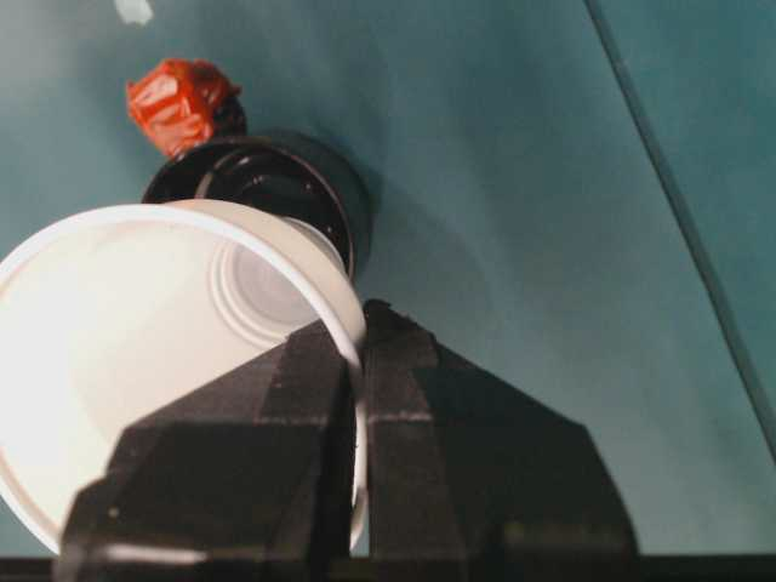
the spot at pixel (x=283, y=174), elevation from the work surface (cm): 3.1
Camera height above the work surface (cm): 28.9
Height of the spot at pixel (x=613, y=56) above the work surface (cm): 0.0
